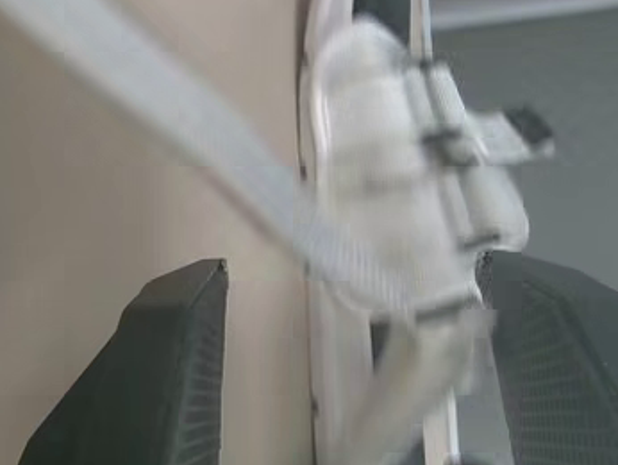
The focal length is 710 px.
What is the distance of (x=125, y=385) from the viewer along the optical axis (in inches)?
2.75

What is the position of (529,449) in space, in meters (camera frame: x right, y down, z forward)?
(0.026, 0.026, 0.084)

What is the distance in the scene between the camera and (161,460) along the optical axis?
2.47 inches

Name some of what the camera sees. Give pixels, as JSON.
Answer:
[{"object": "strap", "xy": [125, 74]}]

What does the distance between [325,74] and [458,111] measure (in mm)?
52

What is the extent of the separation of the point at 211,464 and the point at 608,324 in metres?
0.05

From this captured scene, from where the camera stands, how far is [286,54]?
0.28m

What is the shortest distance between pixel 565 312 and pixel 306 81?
0.21 meters

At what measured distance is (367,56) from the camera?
0.882 feet

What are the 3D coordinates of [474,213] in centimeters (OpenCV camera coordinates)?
(6.0, -0.7, 25.8)

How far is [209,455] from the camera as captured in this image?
3.22 inches

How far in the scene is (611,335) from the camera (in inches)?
2.86

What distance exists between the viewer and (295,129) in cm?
27.8

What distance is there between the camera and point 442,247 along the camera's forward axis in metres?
0.25
